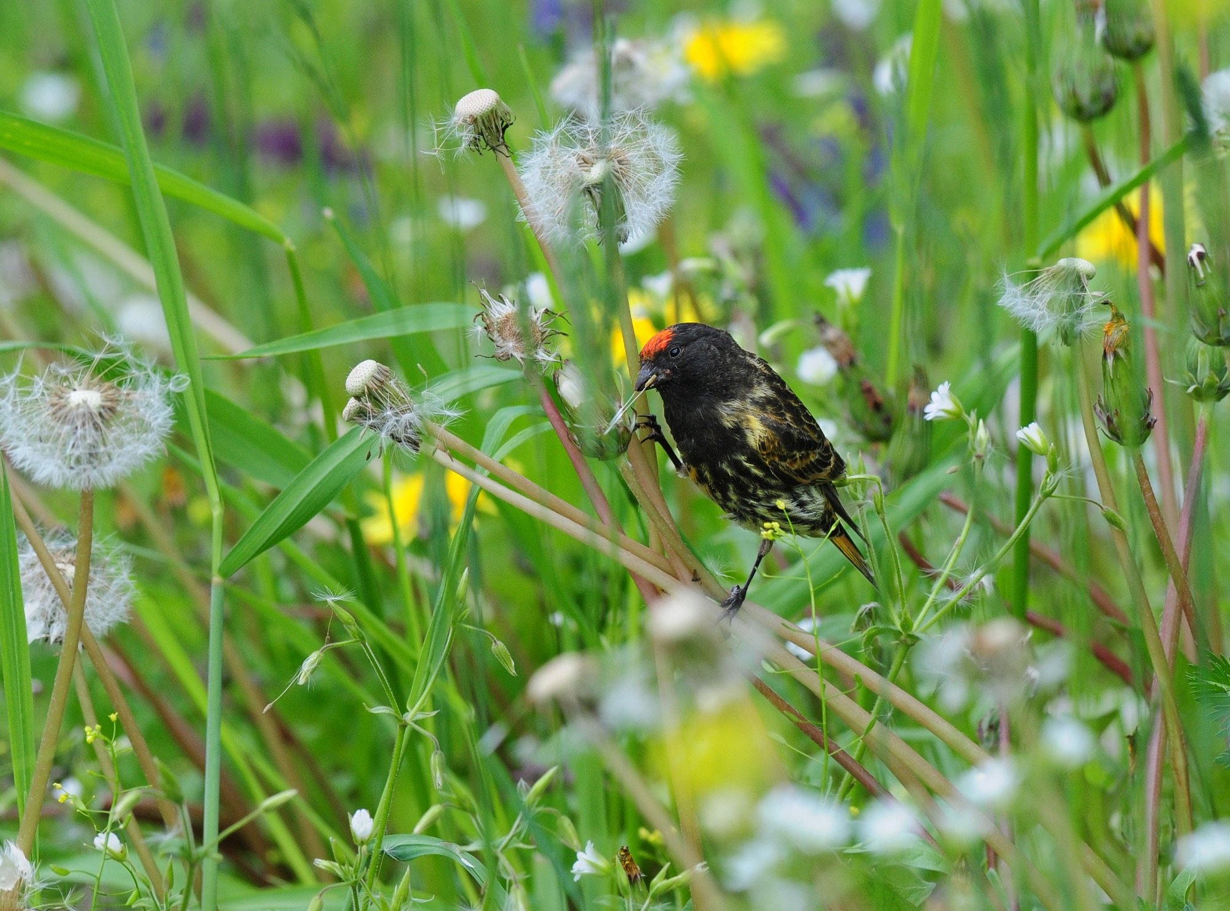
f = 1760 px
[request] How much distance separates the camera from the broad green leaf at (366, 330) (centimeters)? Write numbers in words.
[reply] Fifty-four centimetres
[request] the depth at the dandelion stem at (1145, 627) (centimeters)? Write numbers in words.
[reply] Forty-seven centimetres
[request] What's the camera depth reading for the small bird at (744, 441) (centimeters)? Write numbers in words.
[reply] Fifty-nine centimetres
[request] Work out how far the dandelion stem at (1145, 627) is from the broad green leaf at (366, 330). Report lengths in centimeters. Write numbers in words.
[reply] Twenty-four centimetres
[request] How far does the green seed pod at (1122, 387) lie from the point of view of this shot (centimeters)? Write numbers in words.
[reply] Forty-eight centimetres
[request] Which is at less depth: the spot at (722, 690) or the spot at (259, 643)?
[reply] The spot at (722, 690)
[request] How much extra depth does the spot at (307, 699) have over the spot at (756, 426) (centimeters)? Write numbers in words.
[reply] Fourteen centimetres
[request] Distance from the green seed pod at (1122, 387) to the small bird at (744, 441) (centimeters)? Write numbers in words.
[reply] Fifteen centimetres
